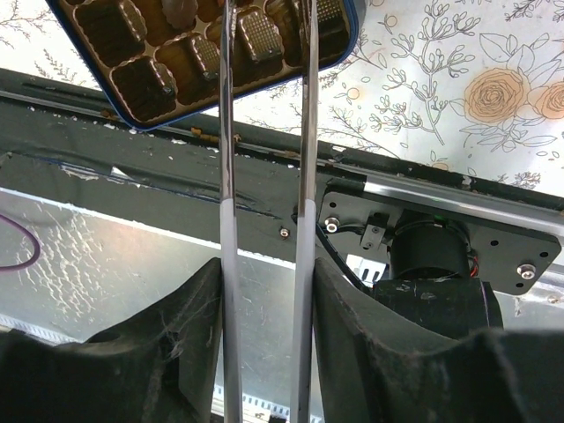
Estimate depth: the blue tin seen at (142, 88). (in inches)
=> 11.6
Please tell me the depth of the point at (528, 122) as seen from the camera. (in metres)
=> 0.275
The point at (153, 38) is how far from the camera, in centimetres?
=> 25.6
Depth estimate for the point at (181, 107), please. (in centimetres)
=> 27.6
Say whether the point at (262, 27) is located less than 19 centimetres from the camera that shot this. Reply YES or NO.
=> NO
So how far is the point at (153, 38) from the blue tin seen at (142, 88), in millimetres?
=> 49
